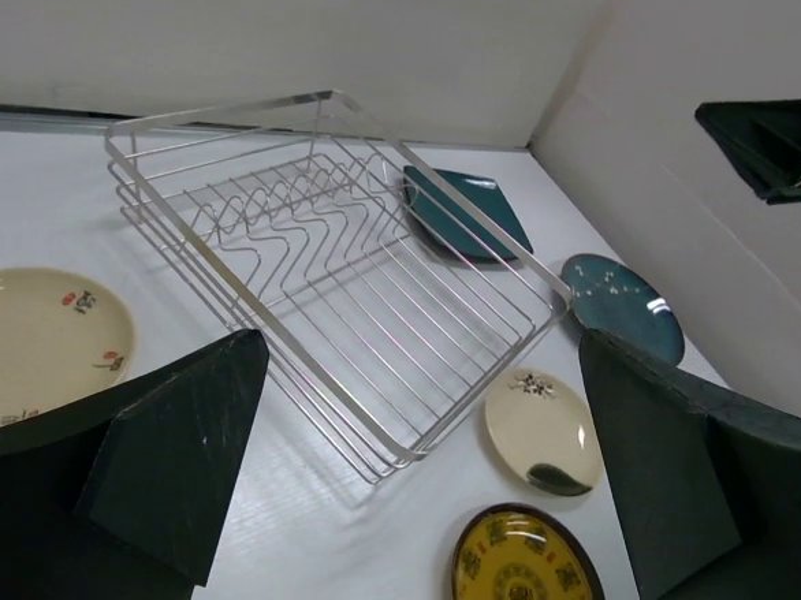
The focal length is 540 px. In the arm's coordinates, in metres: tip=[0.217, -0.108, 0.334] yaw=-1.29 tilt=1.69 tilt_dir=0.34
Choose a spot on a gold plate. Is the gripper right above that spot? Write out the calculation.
Gold plate: at (514, 552)
Where the gripper would land: below the picture
Error right in the picture ≈ 0.222 m
Error up in the picture ≈ 0.081 m
Picture right, in the arm's axes = (cos(yaw), sin(yaw)) = (cos(-1.29), sin(-1.29)) = (0.277, -0.961)
Picture up, in the arm's axes = (-sin(yaw), cos(yaw)) = (0.961, 0.277)
Move = error right × picture right + error up × picture up = 0.222 × (0.277, -0.961) + 0.081 × (0.961, 0.277) = (0.139, -0.191) m
New position = tip + move = (0.217, -0.108) + (0.139, -0.191) = (0.356, -0.299) m
Distance to move = √(0.139² + (-0.191)²) = 0.236 m
Lined up (within 0.02 m)? 0.236 ≥ 0.02, so no
